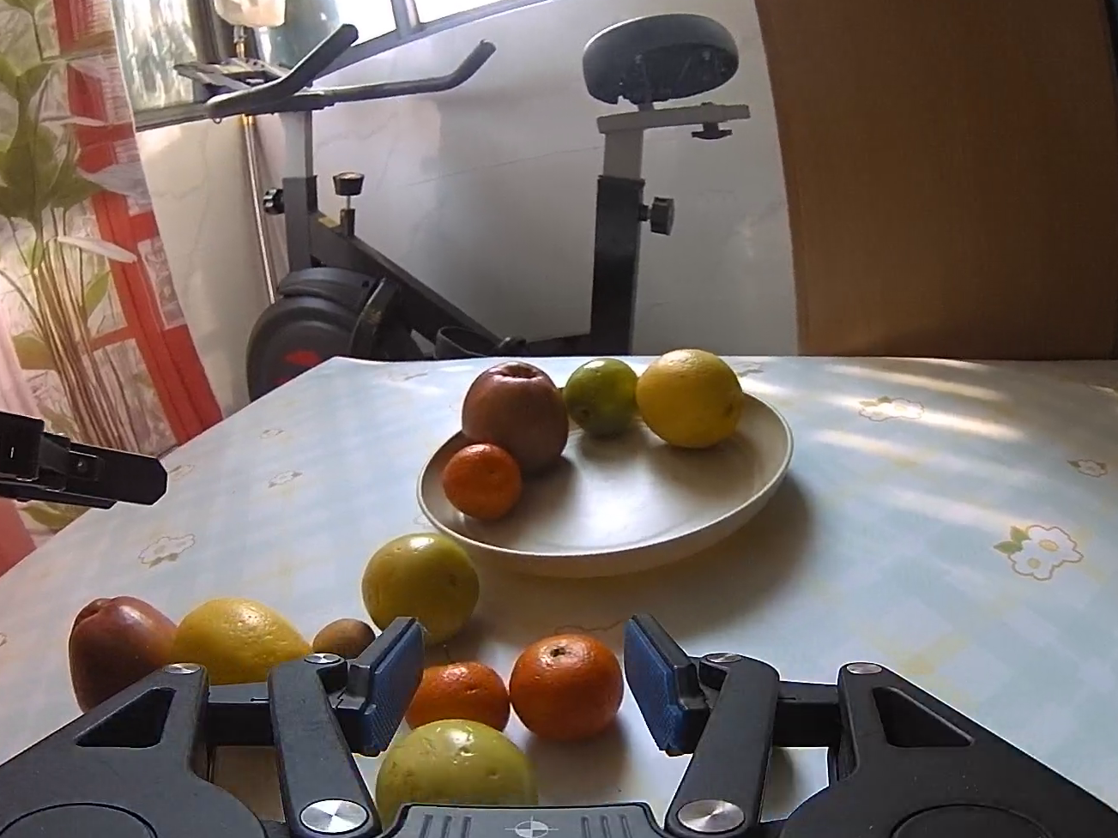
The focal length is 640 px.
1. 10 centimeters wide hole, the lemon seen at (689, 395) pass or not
Yes
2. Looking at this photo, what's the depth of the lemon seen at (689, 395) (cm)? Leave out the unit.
32.9
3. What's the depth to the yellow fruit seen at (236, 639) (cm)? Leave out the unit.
20.9
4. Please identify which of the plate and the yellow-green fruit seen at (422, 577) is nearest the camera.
yellow-green fruit
